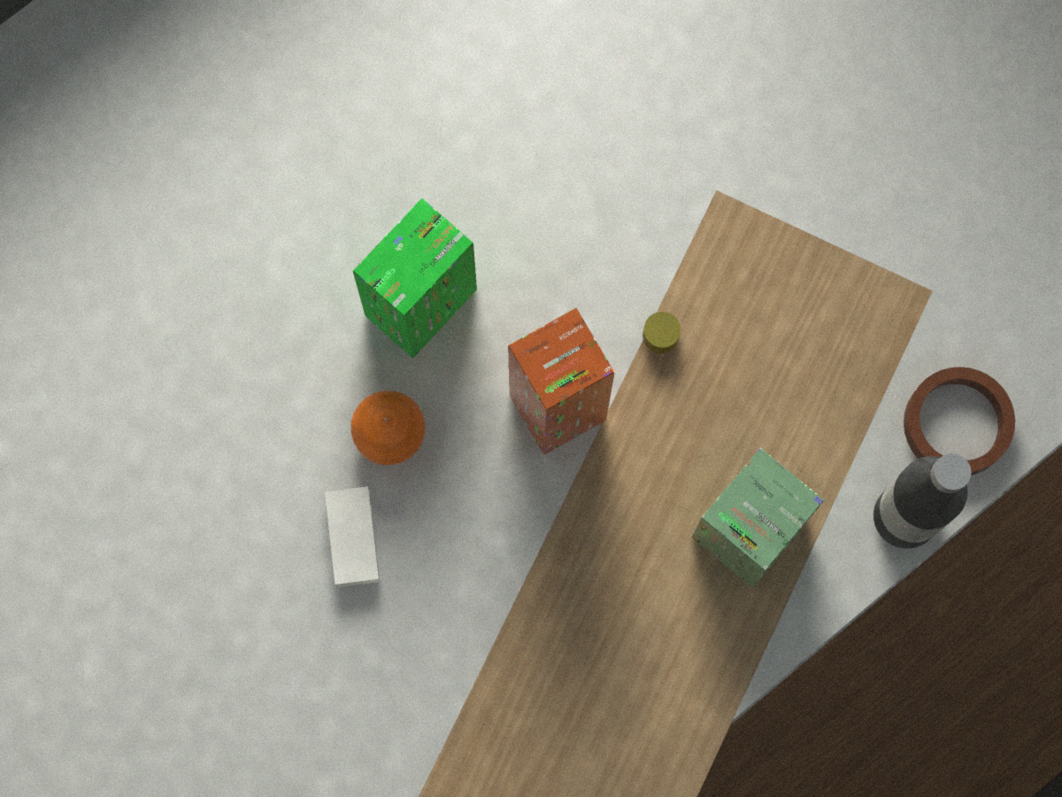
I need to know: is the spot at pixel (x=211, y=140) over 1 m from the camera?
Yes.

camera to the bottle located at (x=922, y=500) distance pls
Close to 1.91 m.

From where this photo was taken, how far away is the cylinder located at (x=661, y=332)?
2.09 m or so.

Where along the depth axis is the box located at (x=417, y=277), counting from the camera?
I'd estimate 1.96 m.

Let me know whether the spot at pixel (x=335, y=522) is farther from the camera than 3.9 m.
No.

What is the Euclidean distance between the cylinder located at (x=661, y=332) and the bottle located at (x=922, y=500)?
Roughly 0.31 m in a straight line.

